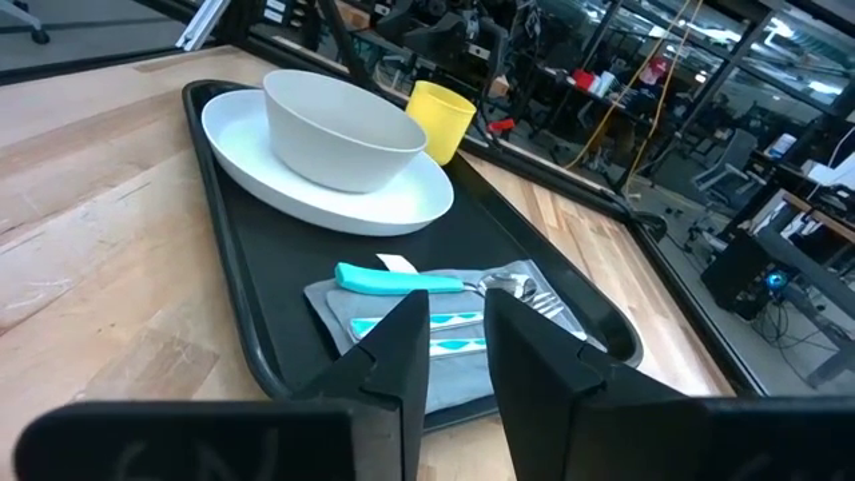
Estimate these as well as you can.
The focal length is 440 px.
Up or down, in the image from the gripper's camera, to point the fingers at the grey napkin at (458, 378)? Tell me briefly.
Camera frame says down.

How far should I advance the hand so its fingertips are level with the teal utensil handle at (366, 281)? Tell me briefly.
About 19.3 cm, forward only.

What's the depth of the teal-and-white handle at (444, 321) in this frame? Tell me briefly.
About 33.8 cm.

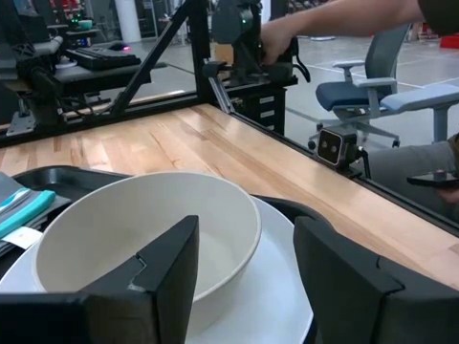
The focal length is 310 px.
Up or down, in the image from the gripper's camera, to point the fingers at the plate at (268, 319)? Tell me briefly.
Camera frame says down.

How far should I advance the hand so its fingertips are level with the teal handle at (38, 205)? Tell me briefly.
About 24.2 cm, forward only.

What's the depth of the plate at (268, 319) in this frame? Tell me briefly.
About 24.1 cm.

